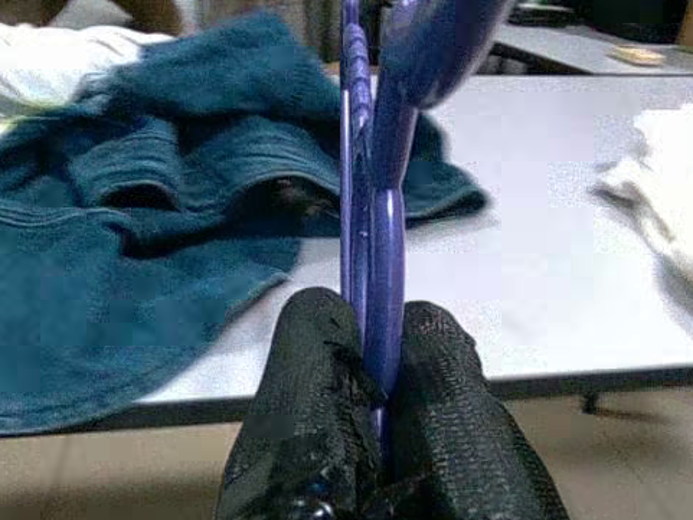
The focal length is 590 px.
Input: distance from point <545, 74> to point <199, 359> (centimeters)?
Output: It's about 99.0 centimeters.
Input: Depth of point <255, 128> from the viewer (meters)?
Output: 0.351 meters, roughly.
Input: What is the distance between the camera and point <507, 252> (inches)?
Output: Depth: 15.4 inches.
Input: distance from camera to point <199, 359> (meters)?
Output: Estimated at 0.278 meters.
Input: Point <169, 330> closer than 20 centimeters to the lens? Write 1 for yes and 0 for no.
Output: 0
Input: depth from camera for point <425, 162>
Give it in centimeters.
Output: Estimated at 42.9 centimeters.
